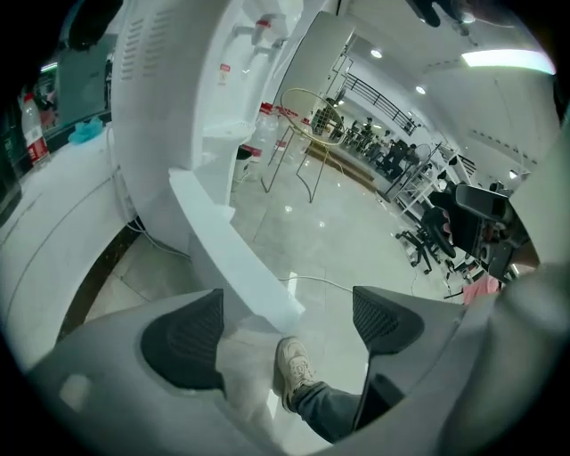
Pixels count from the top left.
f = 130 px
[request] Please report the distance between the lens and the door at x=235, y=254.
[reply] ~161 mm
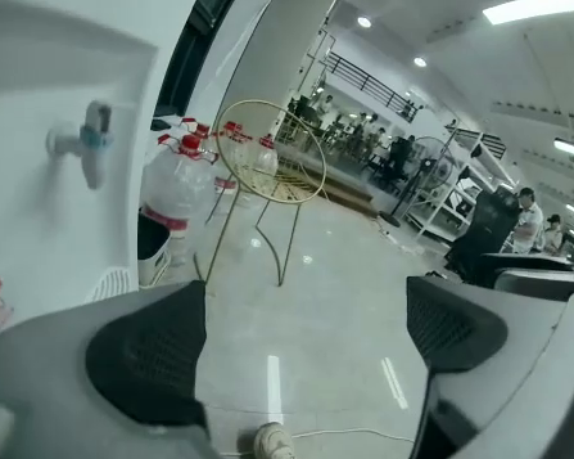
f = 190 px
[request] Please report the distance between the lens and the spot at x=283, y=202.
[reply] ~729 mm
